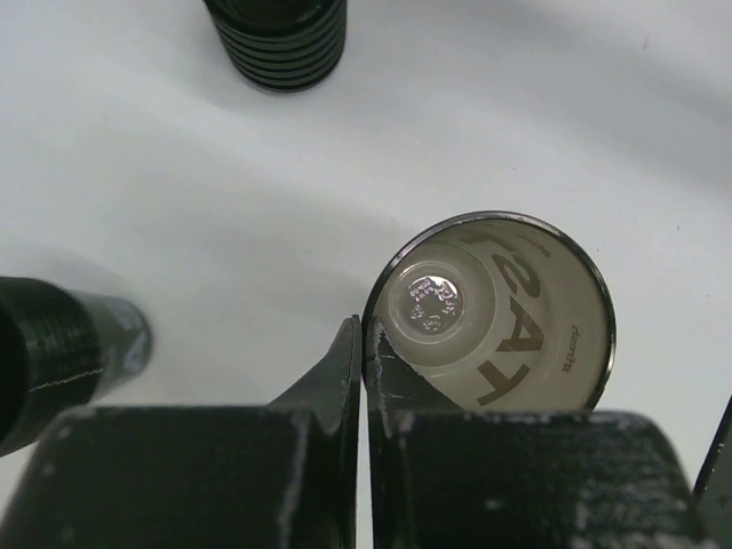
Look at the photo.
**Question:** Tell me how far into the scene the point at [303, 209] sits, measured from the camera. [centimeters] Answer in a sentence.
**Answer:** The estimated depth of the point at [303, 209] from the camera is 33.4 centimeters.

**Question:** Is the point at [263, 48] less than 10 centimeters out from the lens?
**Answer:** No.

**Question:** I want to know how far the point at [611, 382] is from the camera. [centimeters] Answer in a sentence.
**Answer:** Looking through the camera, the point at [611, 382] is about 33.2 centimeters away.

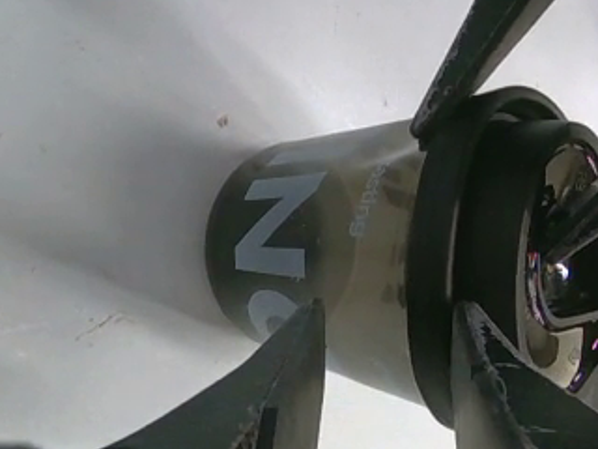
**Question:** Tell me how far into the scene the point at [38, 68] sits, measured from the camera. [centimeters] Answer in a sentence.
**Answer:** The estimated depth of the point at [38, 68] from the camera is 19.3 centimeters.

**Question:** Is the point at [200, 236] less than 50 centimeters out from the lens?
**Answer:** Yes.

**Question:** I want to know how far the point at [135, 343] is from the camera. [centimeters] Answer in a sentence.
**Answer:** Looking through the camera, the point at [135, 343] is about 21.5 centimeters away.

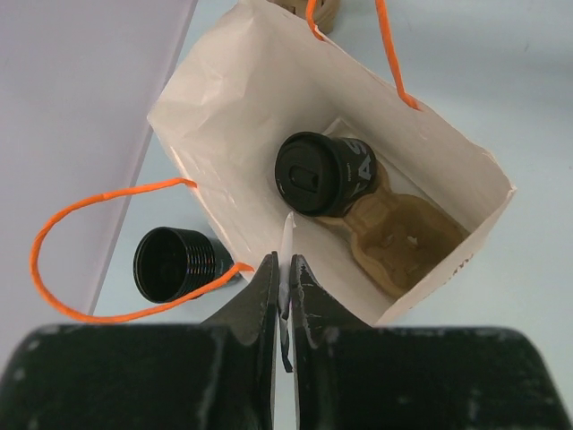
**Question:** Tell me how far into the scene the point at [397, 296] sits, measured from the camera. [centimeters] Answer in a sentence.
**Answer:** The estimated depth of the point at [397, 296] from the camera is 36.3 centimeters.

**Question:** Is the point at [307, 279] less than 30 centimeters out from the lens?
**Answer:** Yes.

**Question:** I want to know how far the point at [158, 179] is from the camera. [centimeters] Answer in a sentence.
**Answer:** Looking through the camera, the point at [158, 179] is about 62.4 centimeters away.

